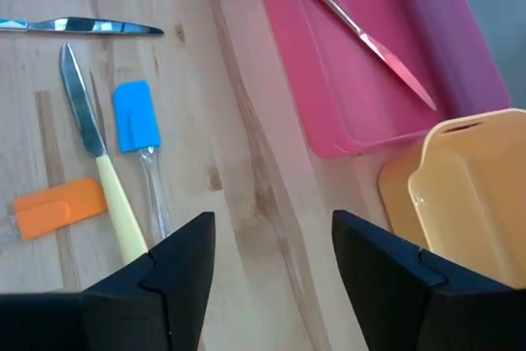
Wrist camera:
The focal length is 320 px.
Prompt: Horizontal alignment with the yellow-handled knife near column 103, row 180 requires moving which way, left or right?
Response: left

Prompt: Horizontal alignment with the blue spatula near column 135, row 116 requires moving which way, left or right?
Response: left

Prompt: Horizontal alignment with the orange spatula near column 59, row 207 requires moving which way, left or right?
Response: left

Prompt: Along the gripper's forward direction, how far do the fingertips have left to the yellow-handled knife near column 103, row 180? A rough figure will do.
Response: 13 cm

Prompt: I need the approach-axis distance from the fingertips to the blue spatula near column 135, row 116. A rough figure will do.
Response: 17 cm

